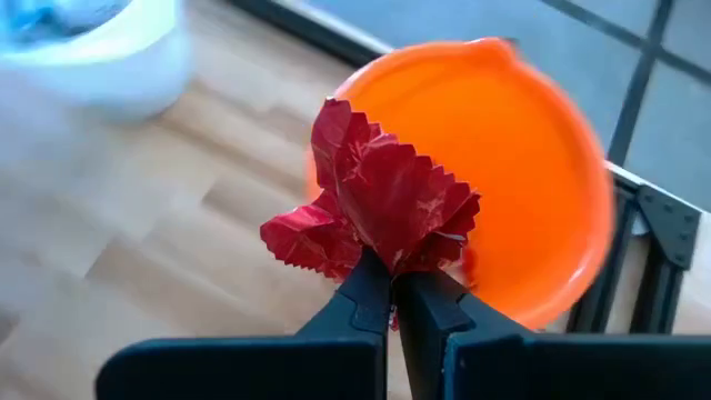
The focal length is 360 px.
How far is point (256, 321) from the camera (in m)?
0.28
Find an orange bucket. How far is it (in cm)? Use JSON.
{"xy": [452, 95], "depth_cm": 23.8}
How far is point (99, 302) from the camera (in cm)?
27.6
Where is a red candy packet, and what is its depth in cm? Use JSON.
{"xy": [393, 206], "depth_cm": 9.1}
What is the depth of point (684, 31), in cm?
163.7
